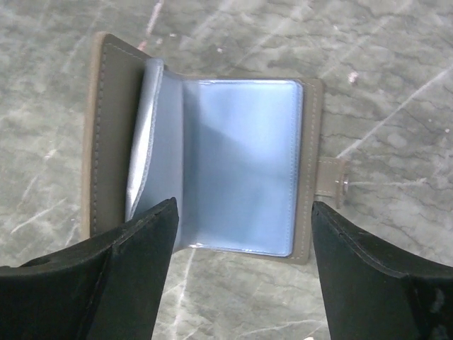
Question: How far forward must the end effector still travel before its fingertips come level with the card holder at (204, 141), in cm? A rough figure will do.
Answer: About 4 cm along the axis.

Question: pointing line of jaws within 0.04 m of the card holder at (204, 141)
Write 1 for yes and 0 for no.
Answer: 1

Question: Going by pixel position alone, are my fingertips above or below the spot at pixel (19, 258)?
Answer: The fingertips appear above the spot at pixel (19, 258) in the photo.

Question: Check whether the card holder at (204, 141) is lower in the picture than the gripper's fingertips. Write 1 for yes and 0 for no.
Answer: 0.

